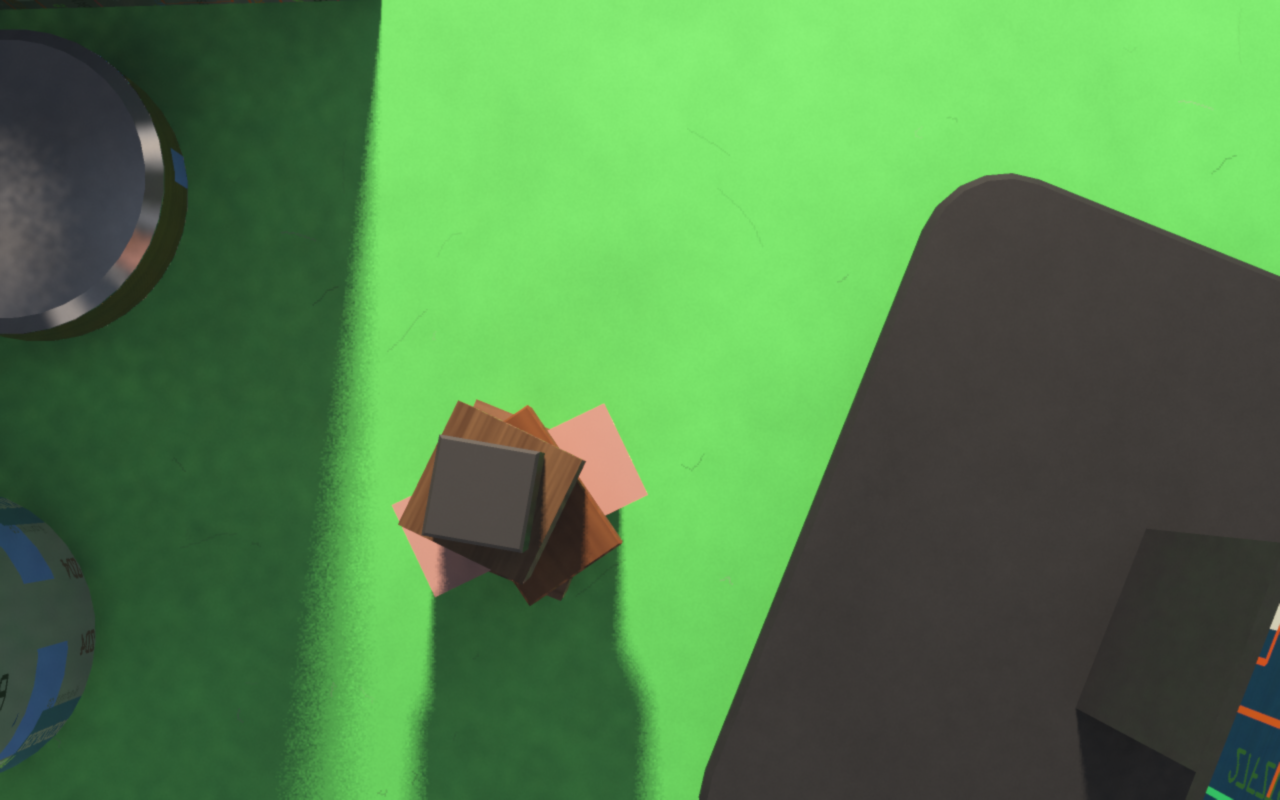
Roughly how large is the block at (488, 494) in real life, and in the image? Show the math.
True size: about 2.3 cm
Opposite edges: (430, 484), (535, 503)
Apparent size = sqrt((535 - 430)^2 + (503 - 484)^2) = 107 px
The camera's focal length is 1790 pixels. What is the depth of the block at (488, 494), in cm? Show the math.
Distance from the camera = focal length * true size / apparent size = 1790 * 2.3 / 107 = 38.5 cm
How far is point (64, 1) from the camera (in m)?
0.520
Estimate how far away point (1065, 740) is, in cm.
50.8
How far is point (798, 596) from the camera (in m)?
0.510
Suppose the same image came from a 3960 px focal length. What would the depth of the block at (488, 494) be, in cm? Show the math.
Distance from the camera = focal length * true size / apparent size = 3960 * 2.3 / 107 = 85.1 cm
